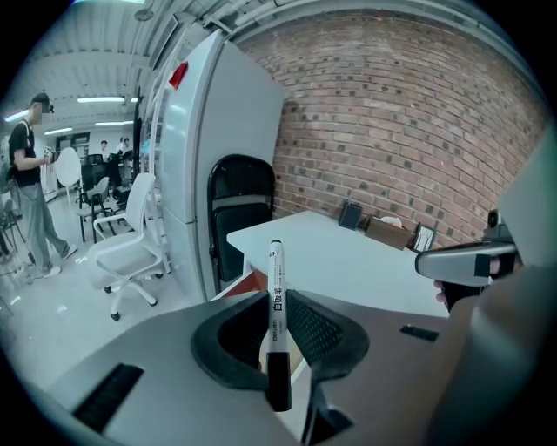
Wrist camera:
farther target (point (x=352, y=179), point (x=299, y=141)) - Point (x=299, y=141).
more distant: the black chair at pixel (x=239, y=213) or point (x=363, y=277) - The black chair at pixel (x=239, y=213).
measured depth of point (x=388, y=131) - 49.2cm.
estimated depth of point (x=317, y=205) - 79.5cm.
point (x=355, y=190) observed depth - 66.2cm.
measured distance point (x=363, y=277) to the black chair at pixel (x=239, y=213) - 58.3cm.
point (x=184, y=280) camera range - 72.6cm.
